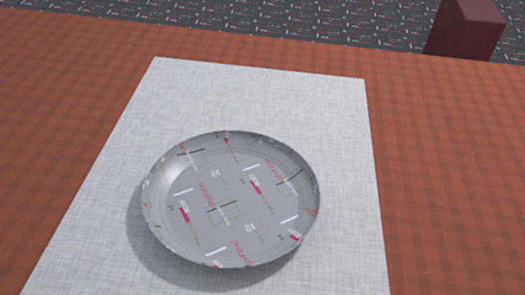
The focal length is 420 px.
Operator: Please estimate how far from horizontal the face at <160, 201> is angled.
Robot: 29°
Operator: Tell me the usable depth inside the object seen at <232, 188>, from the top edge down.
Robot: 1.8 centimeters
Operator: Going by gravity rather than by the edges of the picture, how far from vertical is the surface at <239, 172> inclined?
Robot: 90°
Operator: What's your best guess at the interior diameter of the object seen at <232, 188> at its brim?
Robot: 18.3 centimeters
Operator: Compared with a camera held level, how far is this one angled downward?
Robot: 43°
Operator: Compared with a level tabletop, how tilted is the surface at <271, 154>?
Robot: 32°
